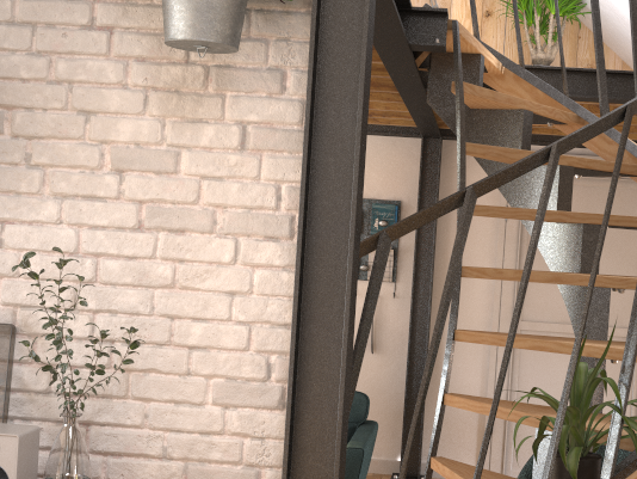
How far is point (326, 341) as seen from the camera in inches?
102

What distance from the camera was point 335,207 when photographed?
8.53 ft

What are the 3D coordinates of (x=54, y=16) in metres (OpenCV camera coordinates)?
(-0.66, -0.56, 2.75)

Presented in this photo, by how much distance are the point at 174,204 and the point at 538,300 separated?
16.0ft

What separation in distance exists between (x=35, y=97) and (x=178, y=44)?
47 centimetres

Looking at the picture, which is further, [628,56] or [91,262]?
[628,56]

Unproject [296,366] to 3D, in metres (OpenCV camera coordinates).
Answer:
(-0.05, 0.31, 2.60)

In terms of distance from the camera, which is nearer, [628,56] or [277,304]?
[277,304]

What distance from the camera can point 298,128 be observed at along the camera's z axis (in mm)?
2657

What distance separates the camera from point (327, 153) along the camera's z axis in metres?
2.60

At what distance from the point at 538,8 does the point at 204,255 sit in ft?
14.5

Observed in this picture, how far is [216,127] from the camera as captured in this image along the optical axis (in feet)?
8.81

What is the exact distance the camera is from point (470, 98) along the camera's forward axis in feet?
13.3

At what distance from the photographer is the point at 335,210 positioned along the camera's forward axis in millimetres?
2601

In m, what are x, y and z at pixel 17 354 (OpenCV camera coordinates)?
(-0.76, 0.29, 2.76)

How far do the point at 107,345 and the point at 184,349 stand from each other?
0.64 feet

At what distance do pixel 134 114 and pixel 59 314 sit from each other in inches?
21.3

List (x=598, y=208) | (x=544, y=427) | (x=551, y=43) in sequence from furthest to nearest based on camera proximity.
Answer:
(x=598, y=208)
(x=551, y=43)
(x=544, y=427)

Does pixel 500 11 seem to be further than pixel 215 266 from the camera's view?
Yes

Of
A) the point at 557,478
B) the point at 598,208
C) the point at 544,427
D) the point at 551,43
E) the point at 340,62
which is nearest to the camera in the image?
the point at 340,62

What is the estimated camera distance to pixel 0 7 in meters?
2.77

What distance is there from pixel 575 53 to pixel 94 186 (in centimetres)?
510

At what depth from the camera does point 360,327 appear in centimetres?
280
